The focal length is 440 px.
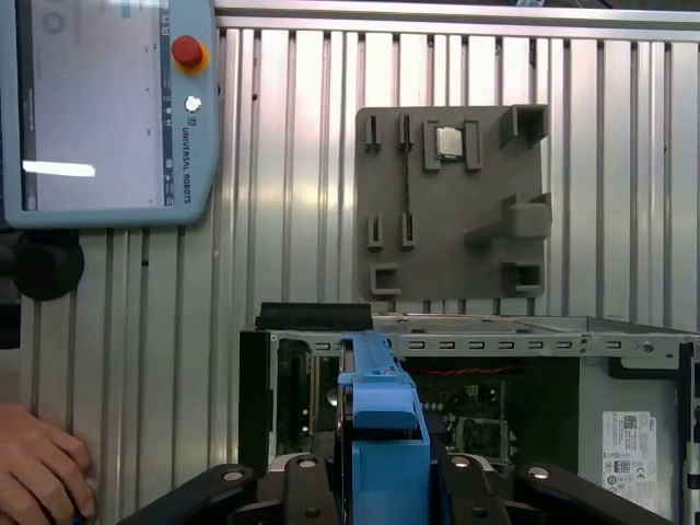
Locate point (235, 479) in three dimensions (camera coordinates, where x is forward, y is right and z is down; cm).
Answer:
(10.4, -2.7, 5.1)

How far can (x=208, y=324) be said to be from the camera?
48.8 cm

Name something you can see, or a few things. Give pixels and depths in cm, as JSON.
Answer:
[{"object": "teach pendant", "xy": [98, 108], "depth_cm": 46.1}, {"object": "grey fixture plate", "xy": [447, 272], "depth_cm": 48.4}, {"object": "small chip", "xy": [447, 141], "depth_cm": 47.8}]

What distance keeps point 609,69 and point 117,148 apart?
564 millimetres

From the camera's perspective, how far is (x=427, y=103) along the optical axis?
499 millimetres

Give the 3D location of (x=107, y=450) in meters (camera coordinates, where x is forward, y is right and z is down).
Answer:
(0.483, -0.270, 0.206)

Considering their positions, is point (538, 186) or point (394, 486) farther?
point (538, 186)

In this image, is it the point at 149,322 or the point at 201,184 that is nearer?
the point at 201,184

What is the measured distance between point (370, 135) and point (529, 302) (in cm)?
26.0

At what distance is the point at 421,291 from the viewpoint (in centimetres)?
48.3

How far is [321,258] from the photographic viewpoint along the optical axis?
1.626 feet

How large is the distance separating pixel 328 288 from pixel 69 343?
29.9 centimetres

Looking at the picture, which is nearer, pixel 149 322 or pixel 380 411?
pixel 380 411

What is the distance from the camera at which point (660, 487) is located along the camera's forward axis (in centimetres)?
33.2

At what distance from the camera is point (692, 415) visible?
1.058 feet

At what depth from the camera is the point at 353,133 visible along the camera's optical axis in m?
0.50

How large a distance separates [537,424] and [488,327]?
0.12 meters

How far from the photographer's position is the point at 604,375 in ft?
1.09
